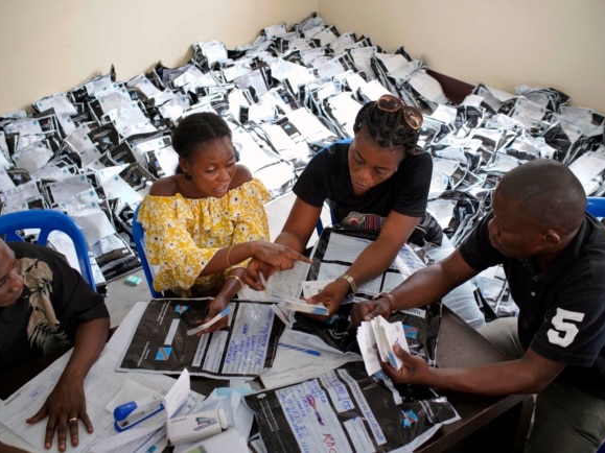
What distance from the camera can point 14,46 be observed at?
12.7 feet

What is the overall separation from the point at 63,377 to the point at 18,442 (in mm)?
163

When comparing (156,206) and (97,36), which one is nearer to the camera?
(156,206)

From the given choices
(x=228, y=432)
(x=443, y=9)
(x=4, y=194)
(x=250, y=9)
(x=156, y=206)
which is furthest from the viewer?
(x=250, y=9)

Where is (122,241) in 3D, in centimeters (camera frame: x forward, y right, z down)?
(289, -103, 9)

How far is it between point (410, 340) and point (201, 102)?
323 cm

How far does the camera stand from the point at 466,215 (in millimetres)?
2925

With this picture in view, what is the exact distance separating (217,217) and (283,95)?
268 cm

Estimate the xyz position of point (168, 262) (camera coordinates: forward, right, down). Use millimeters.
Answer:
(1666, -441, 119)

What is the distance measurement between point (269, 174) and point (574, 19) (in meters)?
2.32

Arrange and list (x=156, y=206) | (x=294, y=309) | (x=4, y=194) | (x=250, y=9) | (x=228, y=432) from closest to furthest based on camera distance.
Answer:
(x=228, y=432), (x=294, y=309), (x=156, y=206), (x=4, y=194), (x=250, y=9)

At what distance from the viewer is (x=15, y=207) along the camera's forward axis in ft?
9.98

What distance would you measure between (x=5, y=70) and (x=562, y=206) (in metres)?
4.13

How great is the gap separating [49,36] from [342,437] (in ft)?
13.5

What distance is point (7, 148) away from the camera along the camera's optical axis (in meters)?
3.65

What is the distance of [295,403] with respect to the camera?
115cm

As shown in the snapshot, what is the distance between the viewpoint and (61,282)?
1.38 m

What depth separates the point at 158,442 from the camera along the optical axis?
3.62 ft

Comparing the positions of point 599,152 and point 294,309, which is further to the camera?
point 599,152

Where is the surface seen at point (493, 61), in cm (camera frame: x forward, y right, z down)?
(403, 152, -132)

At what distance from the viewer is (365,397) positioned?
1163mm

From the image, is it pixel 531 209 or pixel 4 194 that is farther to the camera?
pixel 4 194

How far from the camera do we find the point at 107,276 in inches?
108
